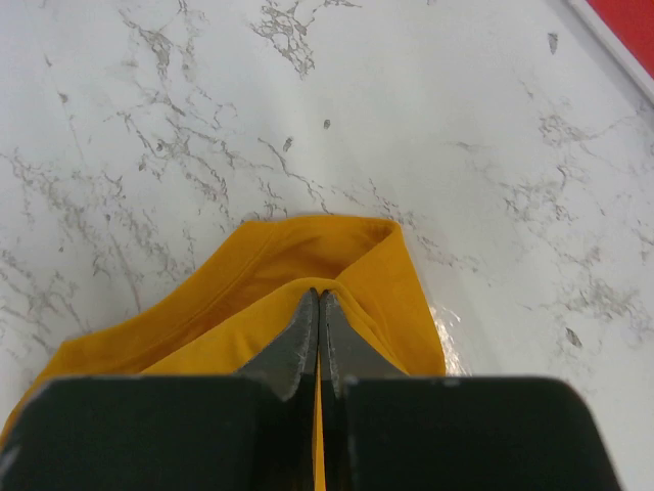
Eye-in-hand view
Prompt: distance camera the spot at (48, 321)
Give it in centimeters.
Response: Looks like 25.1 cm.

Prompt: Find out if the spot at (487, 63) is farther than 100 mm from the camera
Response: yes

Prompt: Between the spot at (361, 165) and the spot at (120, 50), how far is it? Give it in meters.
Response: Looks like 0.170 m.

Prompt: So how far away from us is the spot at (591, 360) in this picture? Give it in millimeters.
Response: Maybe 230 mm.

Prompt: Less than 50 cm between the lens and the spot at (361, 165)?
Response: yes

